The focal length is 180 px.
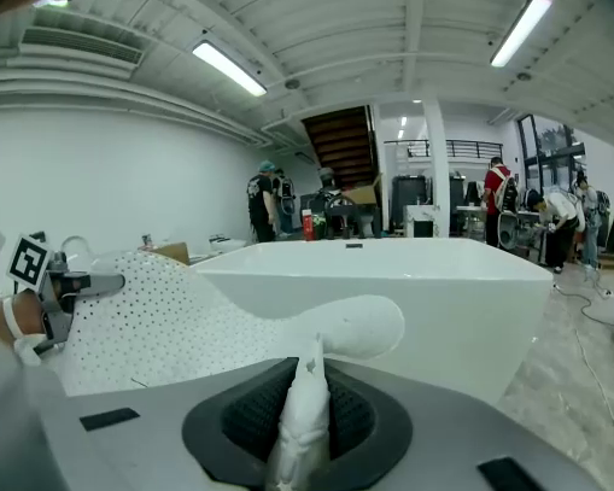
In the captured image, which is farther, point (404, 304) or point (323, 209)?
point (323, 209)

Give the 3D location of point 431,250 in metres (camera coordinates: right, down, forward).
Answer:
(0.706, 0.013, 0.927)

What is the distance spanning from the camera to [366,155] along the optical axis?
4017 mm

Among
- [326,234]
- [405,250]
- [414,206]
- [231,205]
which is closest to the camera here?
[405,250]

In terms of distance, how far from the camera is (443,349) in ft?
1.349

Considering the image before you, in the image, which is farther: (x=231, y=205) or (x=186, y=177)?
(x=231, y=205)

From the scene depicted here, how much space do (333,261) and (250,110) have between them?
346.1cm

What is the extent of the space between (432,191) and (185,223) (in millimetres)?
4019

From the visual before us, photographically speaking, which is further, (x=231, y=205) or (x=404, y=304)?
(x=231, y=205)

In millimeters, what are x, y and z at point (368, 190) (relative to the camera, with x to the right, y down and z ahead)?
(979, -904, 2836)

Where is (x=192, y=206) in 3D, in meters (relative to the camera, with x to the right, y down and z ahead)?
(-1.795, -0.643, 2.623)

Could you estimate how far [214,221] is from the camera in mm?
3006

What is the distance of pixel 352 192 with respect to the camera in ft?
9.623

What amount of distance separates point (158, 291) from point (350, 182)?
4.941 m

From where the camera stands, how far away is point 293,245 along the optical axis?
4.015 feet

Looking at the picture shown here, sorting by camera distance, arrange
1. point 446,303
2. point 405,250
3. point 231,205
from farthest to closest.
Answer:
point 231,205
point 405,250
point 446,303

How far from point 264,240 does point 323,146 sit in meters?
2.684

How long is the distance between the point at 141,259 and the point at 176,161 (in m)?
2.956

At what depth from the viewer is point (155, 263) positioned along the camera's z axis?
299 mm

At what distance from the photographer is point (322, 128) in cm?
351.0

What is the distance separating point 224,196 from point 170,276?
11.042ft

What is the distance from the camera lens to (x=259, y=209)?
2.654 metres

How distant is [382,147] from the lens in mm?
2856
